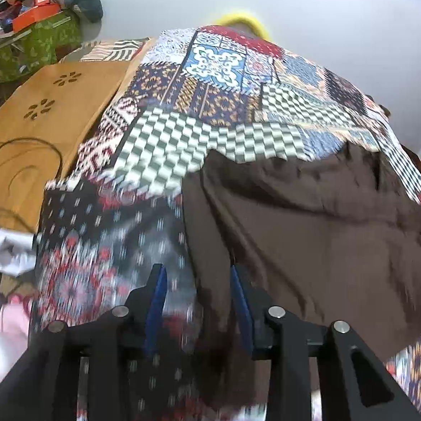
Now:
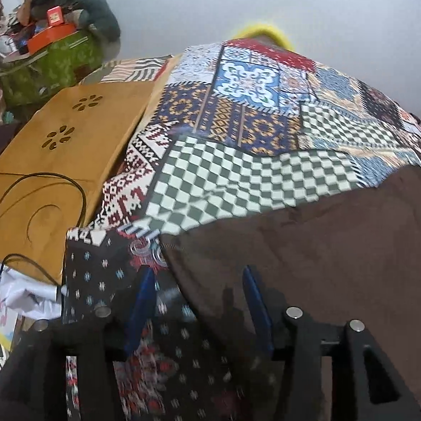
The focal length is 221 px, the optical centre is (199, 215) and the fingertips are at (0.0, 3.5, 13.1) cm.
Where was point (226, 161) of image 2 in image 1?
[187, 129]
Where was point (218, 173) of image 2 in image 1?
[178, 138]
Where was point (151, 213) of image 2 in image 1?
[118, 166]
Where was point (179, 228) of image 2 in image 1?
[140, 175]
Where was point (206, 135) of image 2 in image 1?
[171, 107]
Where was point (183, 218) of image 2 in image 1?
[144, 168]
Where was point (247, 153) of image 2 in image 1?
[207, 124]
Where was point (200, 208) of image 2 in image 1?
[159, 162]
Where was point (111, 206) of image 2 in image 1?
[85, 163]
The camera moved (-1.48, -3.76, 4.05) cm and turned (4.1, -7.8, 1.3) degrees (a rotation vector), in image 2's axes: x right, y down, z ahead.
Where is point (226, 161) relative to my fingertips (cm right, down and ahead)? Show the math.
In image 1: (187, 129)
Lens distortion: too large to triangulate
Depth by eye ≈ 30.6 cm
Right of the camera ≈ 3.9 cm
Down from the camera ≈ -7.7 cm
From the fingertips = (right, down, depth) − fingertips = (3.9, -7.7, 30.6) − (0.0, 3.5, 13.1) = (3.9, -11.2, 17.5) cm
Would the fingertips close on that exact spot? no
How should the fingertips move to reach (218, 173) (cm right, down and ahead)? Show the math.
In image 1: (178, 138)
Lens distortion: too large to triangulate
Depth by eye ≈ 29.4 cm
Right of the camera = (x − centre x) × depth / focal length = (218 − 199) × 29.4 / 221 = 2.5 cm
Down from the camera = (y − centre y) × depth / focal length = (173 − 215) × 29.4 / 221 = -5.6 cm
From the fingertips = (right, down, depth) − fingertips = (2.5, -5.6, 29.4) − (0.0, 3.5, 13.1) = (2.5, -9.1, 16.3) cm
Would the fingertips close on that exact spot? no
